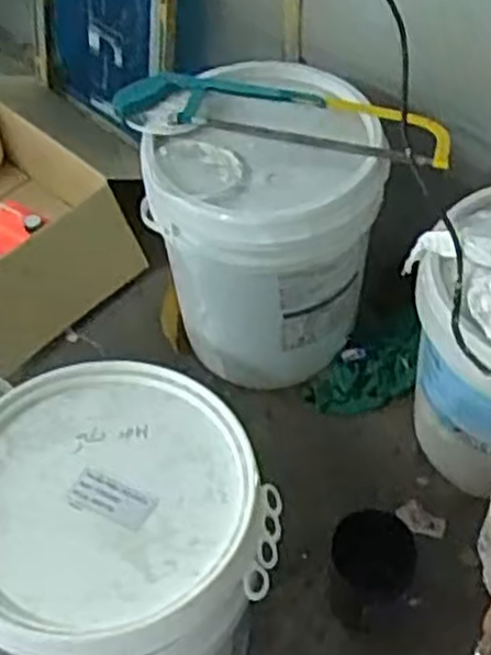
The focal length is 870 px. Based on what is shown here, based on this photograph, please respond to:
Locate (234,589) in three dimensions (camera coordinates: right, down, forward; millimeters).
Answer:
(-9, 246, 849)

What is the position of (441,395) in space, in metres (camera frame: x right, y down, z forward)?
(0.263, 0.091, 1.167)

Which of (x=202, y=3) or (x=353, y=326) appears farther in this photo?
(x=202, y=3)

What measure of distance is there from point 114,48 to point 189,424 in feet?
3.233

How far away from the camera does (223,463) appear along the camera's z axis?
895 millimetres

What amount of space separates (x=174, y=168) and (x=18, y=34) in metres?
1.118

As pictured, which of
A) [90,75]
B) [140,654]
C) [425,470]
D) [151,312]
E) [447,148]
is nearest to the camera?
[140,654]

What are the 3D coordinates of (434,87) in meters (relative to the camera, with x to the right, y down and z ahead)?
(0.260, -0.331, 1.165)

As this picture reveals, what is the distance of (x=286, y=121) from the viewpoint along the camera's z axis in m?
1.175

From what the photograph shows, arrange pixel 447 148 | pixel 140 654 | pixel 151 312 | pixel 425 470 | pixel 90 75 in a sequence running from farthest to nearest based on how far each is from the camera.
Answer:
pixel 90 75, pixel 151 312, pixel 425 470, pixel 447 148, pixel 140 654

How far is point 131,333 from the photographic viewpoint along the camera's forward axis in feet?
5.051

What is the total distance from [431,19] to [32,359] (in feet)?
2.737

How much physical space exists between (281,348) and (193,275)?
0.190m

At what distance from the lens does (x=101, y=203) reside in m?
1.480

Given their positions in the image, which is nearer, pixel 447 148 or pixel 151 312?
pixel 447 148

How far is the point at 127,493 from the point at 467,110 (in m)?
0.689

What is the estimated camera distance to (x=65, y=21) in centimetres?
165.9

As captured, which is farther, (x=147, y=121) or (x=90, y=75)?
(x=90, y=75)

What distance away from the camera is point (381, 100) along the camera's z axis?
1232mm

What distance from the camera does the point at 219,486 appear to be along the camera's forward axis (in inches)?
34.64

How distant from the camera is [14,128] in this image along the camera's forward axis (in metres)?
1.670

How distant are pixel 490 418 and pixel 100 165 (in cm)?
92.3

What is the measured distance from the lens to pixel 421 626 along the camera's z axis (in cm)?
117.9
